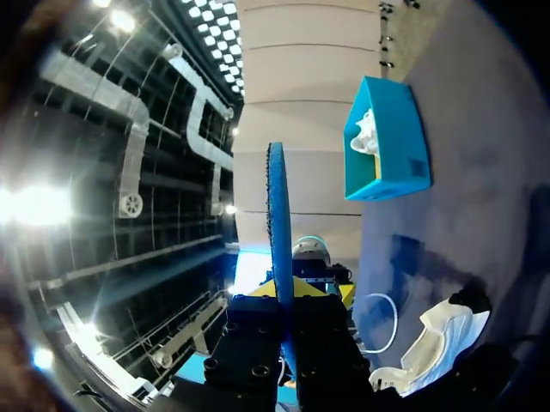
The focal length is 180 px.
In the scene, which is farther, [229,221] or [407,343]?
[229,221]

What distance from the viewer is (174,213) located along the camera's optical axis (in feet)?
14.056

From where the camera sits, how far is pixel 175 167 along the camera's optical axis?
13.538 feet

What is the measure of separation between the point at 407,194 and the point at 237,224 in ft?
6.310

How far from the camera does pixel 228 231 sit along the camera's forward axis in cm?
636.1

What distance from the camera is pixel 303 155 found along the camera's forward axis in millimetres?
1791

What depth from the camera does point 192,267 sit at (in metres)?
4.721

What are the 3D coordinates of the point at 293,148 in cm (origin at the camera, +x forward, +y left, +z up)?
(177.6, -6.2, 63.9)

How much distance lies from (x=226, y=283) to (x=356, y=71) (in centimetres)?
721.5

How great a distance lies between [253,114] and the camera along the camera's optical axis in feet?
6.425

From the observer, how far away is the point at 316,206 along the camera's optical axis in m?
1.916

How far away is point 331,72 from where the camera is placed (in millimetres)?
1671

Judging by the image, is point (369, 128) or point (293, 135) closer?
point (369, 128)

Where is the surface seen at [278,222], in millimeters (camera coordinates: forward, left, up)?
(79, 4, -5)

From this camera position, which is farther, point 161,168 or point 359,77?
point 161,168

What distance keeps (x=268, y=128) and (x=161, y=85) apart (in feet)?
12.828

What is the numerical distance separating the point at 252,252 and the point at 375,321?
160.6 centimetres
